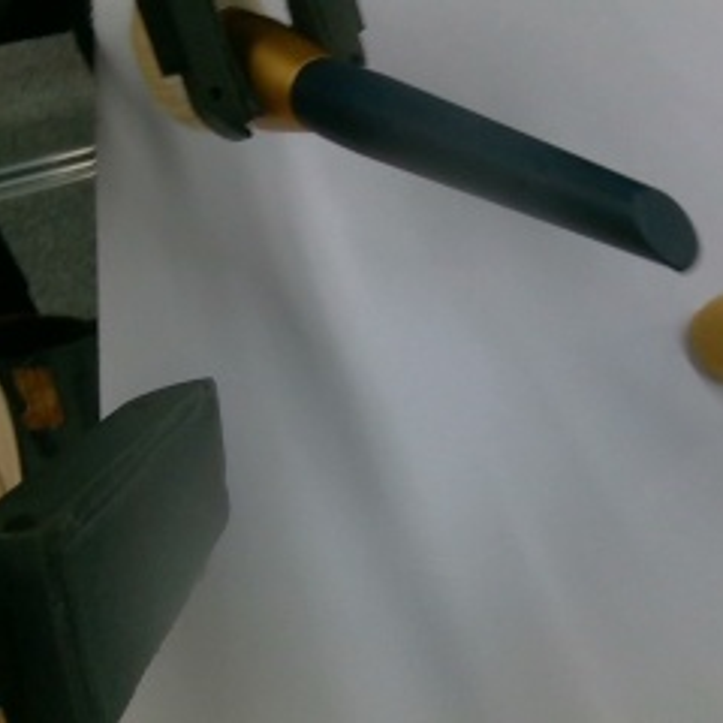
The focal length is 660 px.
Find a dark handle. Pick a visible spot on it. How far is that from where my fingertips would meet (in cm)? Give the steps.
Where the fingertips would meet: at (514, 398), depth ≈ 11.2 cm
Dark handle: at (396, 125), depth ≈ 13.0 cm
Forward = object depth - fingertip depth = 13.0 - 11.2 = 1.8 cm
Right of the fingertips ≈ -2.2 cm
Down from the fingertips ≈ -5.3 cm
Total distance = √(forward² + right² + down²) = √(1.8² + (-2.2)² + (-5.3)²) = 6.0 cm
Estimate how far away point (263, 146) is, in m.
0.298
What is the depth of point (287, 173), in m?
0.289
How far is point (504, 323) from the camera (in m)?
0.246
